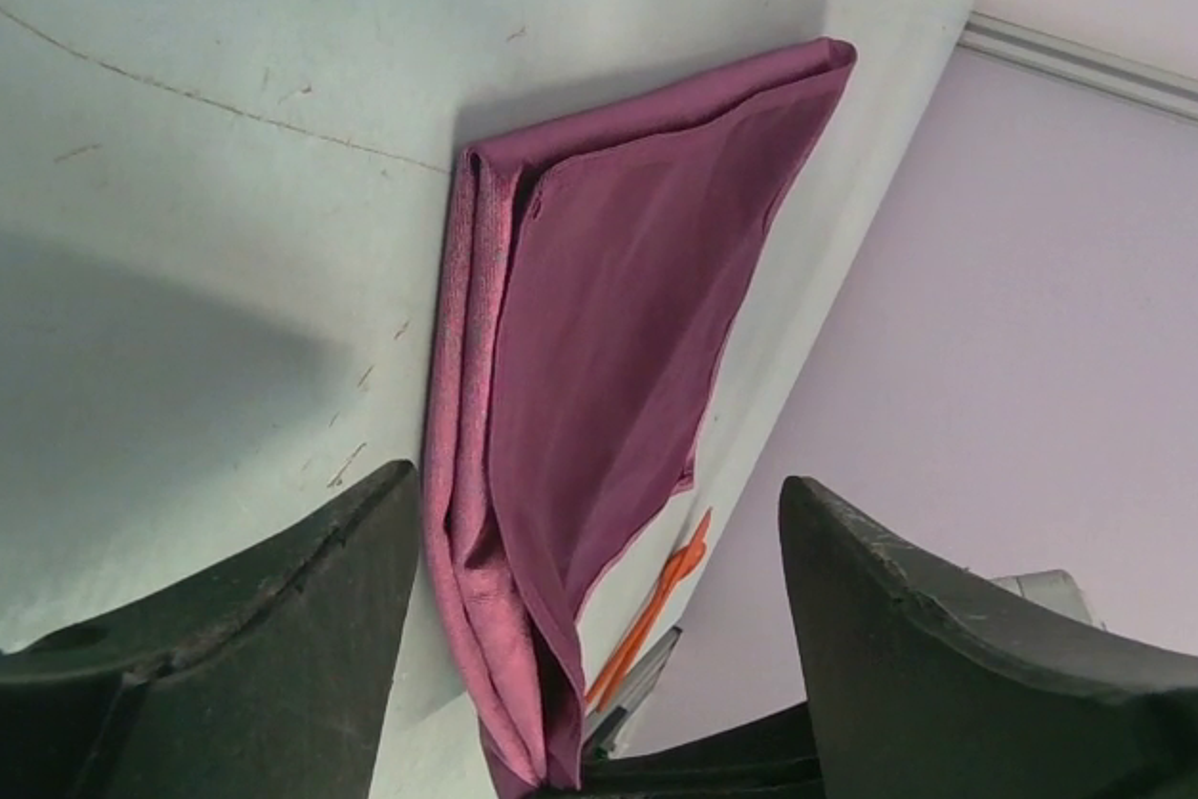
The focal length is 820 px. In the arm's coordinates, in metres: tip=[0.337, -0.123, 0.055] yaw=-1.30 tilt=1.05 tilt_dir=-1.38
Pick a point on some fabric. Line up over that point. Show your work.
Fabric: at (618, 199)
Going straight down, the gripper lands at: (389, 385)
Gap right in the picture ≈ 0.077 m
Gap up in the picture ≈ -0.007 m (measured parallel to the ground, though from here the point appears above the landing spot)
Picture right, in the arm's axes = (cos(yaw), sin(yaw)) = (cos(-1.30), sin(-1.30)) = (0.267, -0.964)
Picture up, in the arm's axes = (-sin(yaw), cos(yaw)) = (0.964, 0.267)
Move = gap right × picture right + gap up × picture up = 0.077 × (0.267, -0.964) + (-0.007) × (0.964, 0.267) = (0.014, -0.076) m
Target = tip + move = (0.337, -0.123) + (0.014, -0.076) = (0.351, -0.199) m
Length of the move = √(0.014² + (-0.076)²) = 0.077 m
Lined up before the move (within 0.02 m)? 0.077 ≥ 0.02, so no
